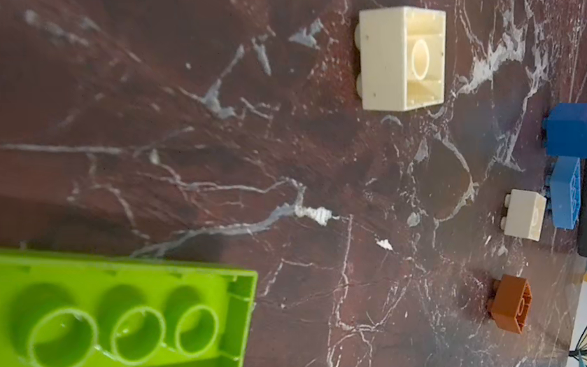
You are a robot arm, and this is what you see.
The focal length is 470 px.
Camera-to-spot at pixel (219,310) range?
1) 6 centimeters
2) 28 centimeters
3) 13 centimeters
4) 3 centimeters
-> 3) 13 centimeters
Taking depth into account, what's the distance between the spot at pixel (186,86) and the spot at pixel (119,204)?
1) 7 centimeters
2) 5 centimeters
3) 2 centimeters
4) 3 centimeters
-> 4) 3 centimeters
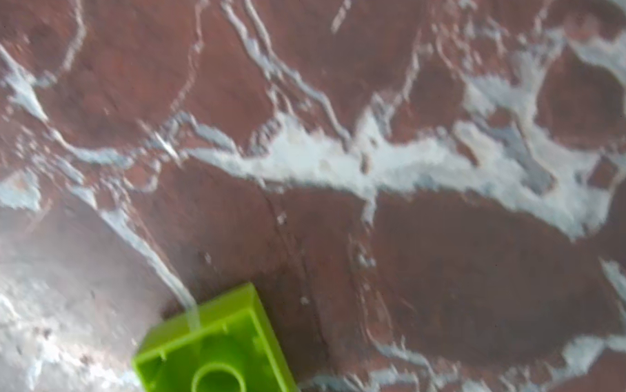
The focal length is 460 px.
Camera-to-spot at pixel (463,208) range?
1) 13 centimeters
2) 7 centimeters
-> 1) 13 centimeters
Taking depth into account, what's the distance between the spot at pixel (607,223) and the spot at pixel (463,208)?
1) 8 centimeters
2) 4 centimeters
-> 2) 4 centimeters
